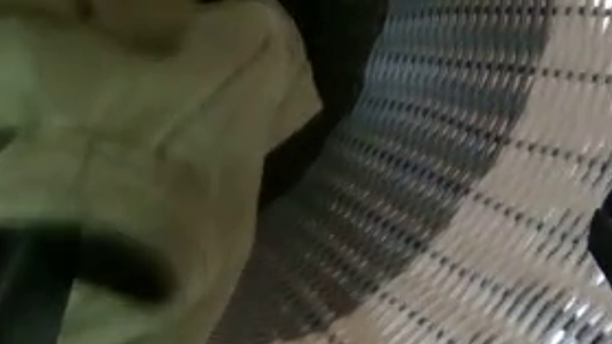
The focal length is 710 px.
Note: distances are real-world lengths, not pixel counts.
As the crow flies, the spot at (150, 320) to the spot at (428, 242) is 268 mm.
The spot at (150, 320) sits 154 mm from the camera.
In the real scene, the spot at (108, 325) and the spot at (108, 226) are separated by 26 mm, point to point.
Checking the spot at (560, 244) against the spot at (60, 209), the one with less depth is the spot at (60, 209).
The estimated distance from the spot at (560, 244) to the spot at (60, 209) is 263 mm.
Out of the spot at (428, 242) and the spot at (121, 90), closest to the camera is the spot at (121, 90).
